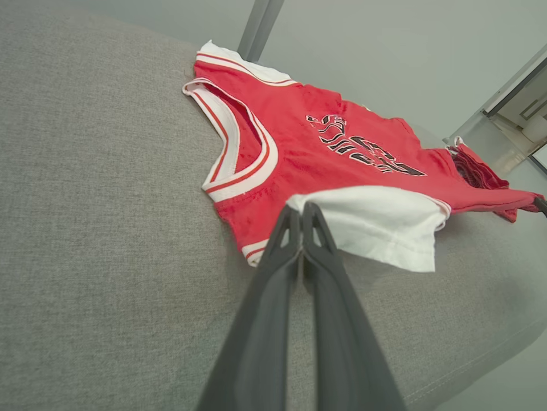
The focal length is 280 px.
[request] What's the distance to the point at (514, 228) from the camera position?
[reply] about 21.0 inches
[request] How far off is the point at (84, 86) from whoever took this picture?
[reply] about 9.7 inches
[request] How far does the point at (120, 101) lie from the point of view of this shot?
[reply] about 10.0 inches
